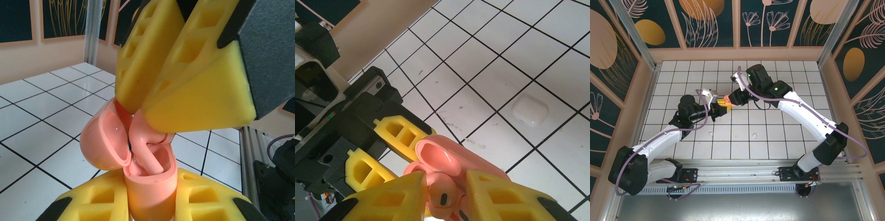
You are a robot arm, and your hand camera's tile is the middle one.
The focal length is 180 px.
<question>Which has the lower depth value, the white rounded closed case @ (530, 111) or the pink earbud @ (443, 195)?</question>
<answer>The pink earbud</answer>
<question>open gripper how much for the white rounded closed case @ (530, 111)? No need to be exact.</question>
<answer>~0.06m</answer>
